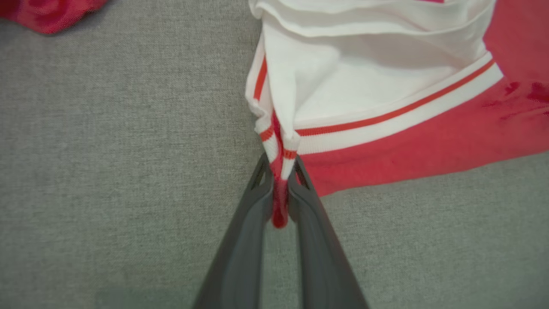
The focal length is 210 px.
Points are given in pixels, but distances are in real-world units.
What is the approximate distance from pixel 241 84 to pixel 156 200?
7.4 centimetres

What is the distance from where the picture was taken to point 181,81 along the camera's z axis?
0.369 ft

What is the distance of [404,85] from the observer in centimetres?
12.6

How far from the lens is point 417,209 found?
118mm

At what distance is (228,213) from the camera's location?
4.22 inches

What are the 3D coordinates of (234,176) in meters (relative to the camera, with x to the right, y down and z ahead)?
(-0.021, 0.015, 0.109)

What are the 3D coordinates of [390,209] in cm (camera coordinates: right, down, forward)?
(6.4, 3.4, 11.6)

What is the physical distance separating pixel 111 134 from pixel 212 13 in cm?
8.6

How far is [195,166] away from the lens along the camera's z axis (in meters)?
0.108

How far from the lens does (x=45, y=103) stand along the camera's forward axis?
10.5 centimetres

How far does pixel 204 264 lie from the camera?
0.343 ft

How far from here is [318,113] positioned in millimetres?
117

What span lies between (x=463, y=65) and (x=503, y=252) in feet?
0.396

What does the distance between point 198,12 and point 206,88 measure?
0.154 feet

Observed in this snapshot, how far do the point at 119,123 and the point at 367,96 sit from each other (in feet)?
0.447

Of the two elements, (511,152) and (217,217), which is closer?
(217,217)

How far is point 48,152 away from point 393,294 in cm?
19.8

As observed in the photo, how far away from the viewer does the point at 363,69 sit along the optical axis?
0.124 m

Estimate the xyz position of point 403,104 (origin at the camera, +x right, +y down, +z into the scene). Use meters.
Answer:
(0.075, -0.025, 0.122)
